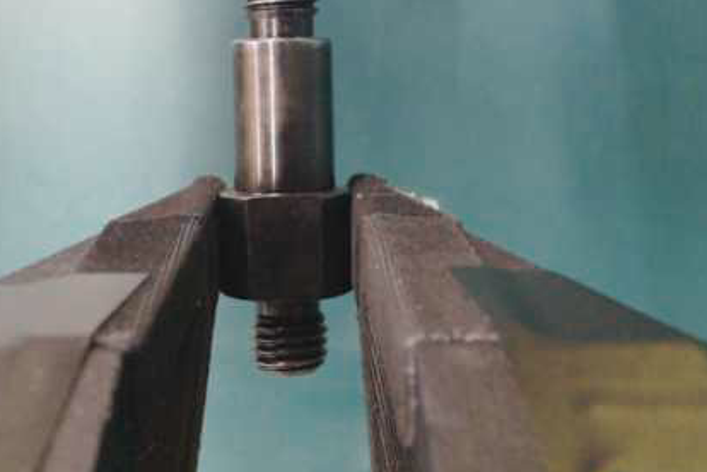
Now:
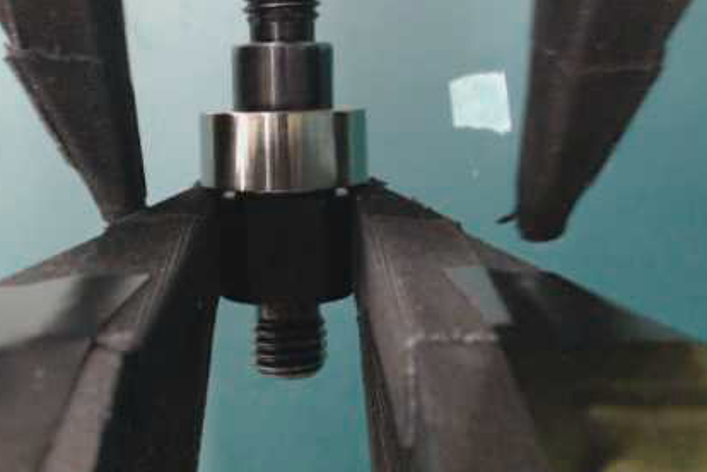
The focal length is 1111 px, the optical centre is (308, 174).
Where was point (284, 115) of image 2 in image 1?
moved
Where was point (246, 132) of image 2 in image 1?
moved
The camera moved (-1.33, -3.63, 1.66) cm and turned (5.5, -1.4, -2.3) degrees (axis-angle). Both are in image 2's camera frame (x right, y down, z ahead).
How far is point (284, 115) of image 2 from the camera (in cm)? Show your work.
Same point in image 1: it moved, so can't triangulate
Depth ≈ 14.6 cm
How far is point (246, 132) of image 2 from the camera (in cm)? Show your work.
Same point in image 1: it moved, so can't triangulate
Depth ≈ 14.7 cm
